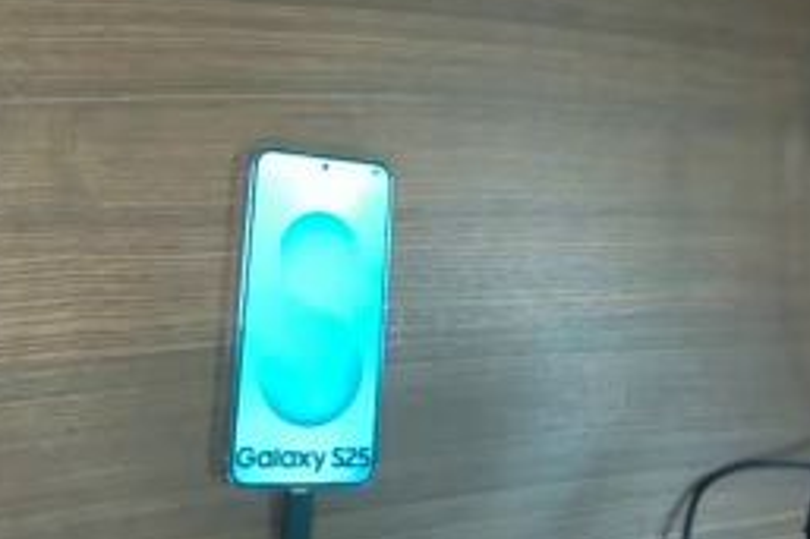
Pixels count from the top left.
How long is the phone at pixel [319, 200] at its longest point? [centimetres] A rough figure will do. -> 14
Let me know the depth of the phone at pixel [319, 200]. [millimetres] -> 463
